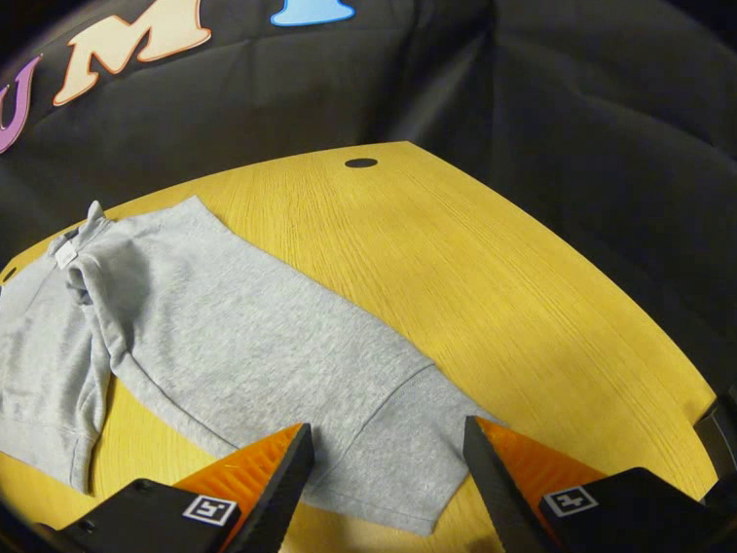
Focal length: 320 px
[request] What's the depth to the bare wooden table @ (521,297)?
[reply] 9.3 inches
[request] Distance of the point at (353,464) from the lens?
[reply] 5.3 inches
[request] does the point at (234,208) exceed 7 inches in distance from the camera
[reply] yes
